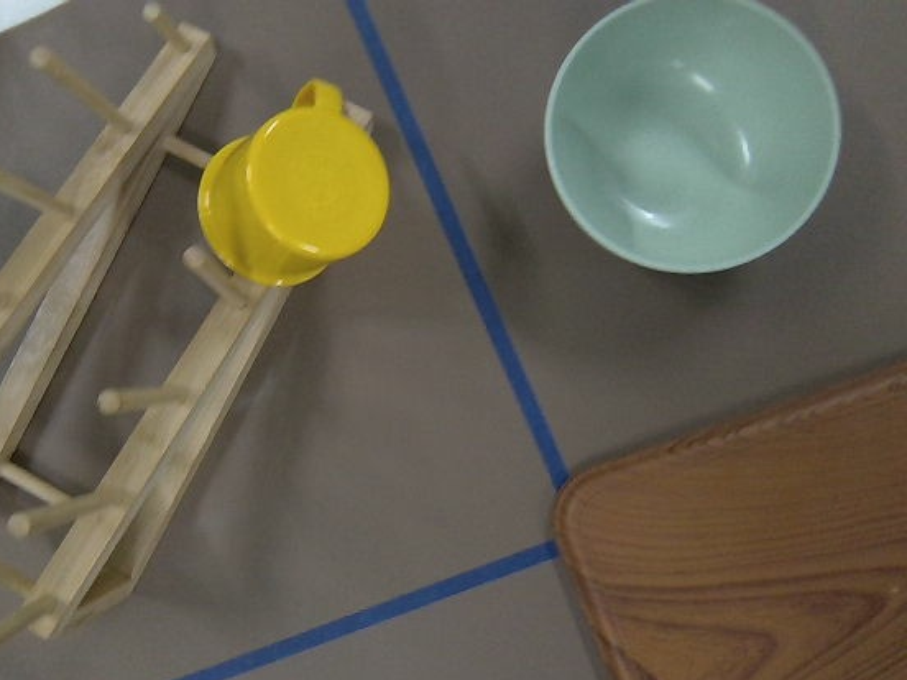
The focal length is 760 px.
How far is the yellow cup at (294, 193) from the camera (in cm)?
30.9
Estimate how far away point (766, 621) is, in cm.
39.6
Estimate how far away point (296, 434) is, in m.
0.432
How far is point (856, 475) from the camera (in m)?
0.391
